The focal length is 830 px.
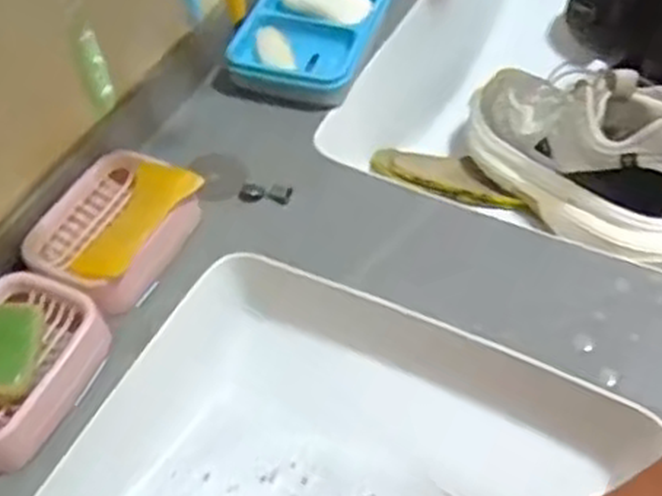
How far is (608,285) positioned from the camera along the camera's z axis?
0.586 meters

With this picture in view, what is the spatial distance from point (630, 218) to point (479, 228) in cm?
12.1

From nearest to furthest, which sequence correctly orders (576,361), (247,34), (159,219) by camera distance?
(576,361) < (159,219) < (247,34)

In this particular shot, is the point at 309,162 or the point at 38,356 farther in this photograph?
the point at 309,162

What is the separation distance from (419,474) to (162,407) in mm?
193

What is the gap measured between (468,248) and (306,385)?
159 millimetres

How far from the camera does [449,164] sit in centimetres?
79.4

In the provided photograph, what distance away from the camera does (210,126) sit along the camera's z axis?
2.369ft

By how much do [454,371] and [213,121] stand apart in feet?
1.000

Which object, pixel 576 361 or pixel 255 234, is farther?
pixel 255 234

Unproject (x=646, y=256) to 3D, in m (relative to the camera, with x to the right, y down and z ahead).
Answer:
(0.239, 0.006, 0.631)

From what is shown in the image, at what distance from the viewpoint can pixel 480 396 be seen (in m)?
0.591

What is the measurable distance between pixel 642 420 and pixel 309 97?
0.376m

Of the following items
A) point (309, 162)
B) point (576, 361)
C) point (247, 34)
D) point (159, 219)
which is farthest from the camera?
point (247, 34)

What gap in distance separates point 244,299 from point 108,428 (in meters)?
0.134

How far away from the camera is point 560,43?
944mm

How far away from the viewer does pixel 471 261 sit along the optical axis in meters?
0.601

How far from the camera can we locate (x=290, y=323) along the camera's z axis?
636 millimetres

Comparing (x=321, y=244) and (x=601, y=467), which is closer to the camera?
(x=601, y=467)

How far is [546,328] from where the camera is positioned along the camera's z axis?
0.575 m

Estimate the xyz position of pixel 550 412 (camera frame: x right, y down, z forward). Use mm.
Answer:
(149, 111, 569)

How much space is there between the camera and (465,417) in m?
0.609

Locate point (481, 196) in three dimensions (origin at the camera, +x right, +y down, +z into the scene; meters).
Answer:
(0.136, -0.047, 0.752)
